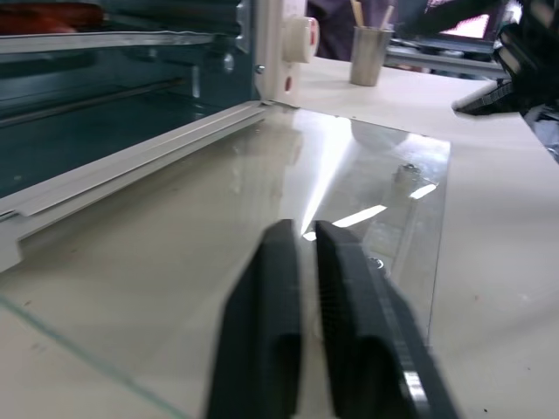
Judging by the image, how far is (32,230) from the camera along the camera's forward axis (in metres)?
0.143

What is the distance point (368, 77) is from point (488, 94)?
33.6cm

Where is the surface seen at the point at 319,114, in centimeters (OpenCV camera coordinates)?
(4.6, -11.0, 39.5)

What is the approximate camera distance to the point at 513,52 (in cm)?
23.3

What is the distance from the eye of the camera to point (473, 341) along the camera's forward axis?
152mm

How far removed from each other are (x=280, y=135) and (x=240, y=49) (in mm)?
89

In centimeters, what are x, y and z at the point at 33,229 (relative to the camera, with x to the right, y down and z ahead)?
(-10.3, 0.8, 14.3)

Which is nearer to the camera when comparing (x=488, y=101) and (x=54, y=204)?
(x=54, y=204)

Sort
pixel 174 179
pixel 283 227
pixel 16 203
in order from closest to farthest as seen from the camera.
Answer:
pixel 283 227
pixel 16 203
pixel 174 179

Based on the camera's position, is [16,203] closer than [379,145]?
Yes

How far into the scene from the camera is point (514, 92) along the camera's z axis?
0.795 feet

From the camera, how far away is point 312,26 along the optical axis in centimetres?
30.6

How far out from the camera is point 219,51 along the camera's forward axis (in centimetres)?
32.8

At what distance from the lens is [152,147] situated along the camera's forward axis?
0.205 m

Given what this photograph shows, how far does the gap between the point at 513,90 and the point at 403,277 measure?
171mm

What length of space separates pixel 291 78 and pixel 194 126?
15.5cm

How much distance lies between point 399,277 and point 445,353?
0.138 feet

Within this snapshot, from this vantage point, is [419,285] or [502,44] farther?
[502,44]

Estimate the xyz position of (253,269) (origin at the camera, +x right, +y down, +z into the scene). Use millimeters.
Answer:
(-5, 13, 74)

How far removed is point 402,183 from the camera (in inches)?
10.18

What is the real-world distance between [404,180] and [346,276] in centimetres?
21.6

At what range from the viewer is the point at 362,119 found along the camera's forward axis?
39.2cm

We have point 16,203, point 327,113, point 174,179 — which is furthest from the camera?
point 327,113
